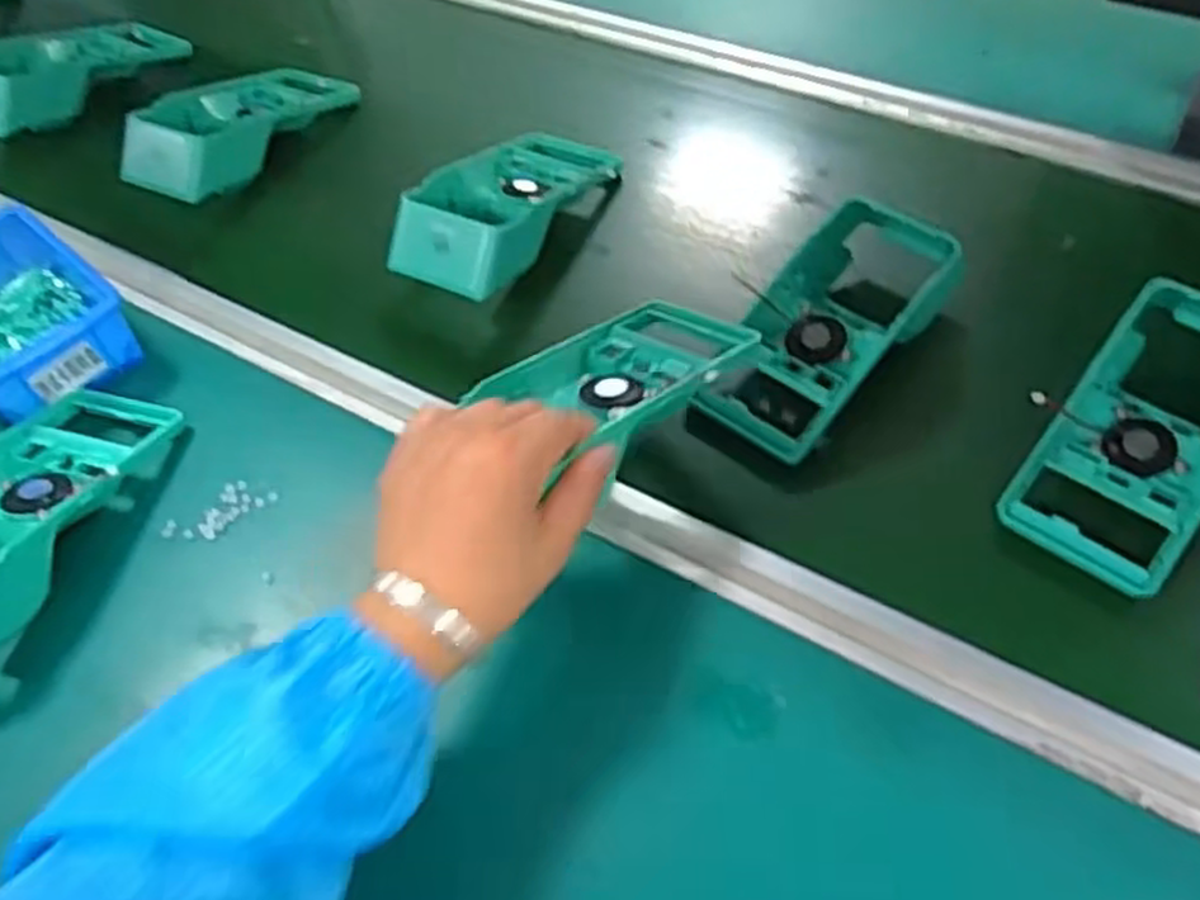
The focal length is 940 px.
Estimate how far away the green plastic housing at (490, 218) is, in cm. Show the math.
Opposite edges: (386, 265), (620, 159)
Real size ≈ 17.8 cm
Size in pixels = √((620 − 386)² + (265 − 159)²) = 257 px
Depth = focal length × real size ÷ size in pixels = 940 × 17.8 ÷ 257 = 65.1 cm
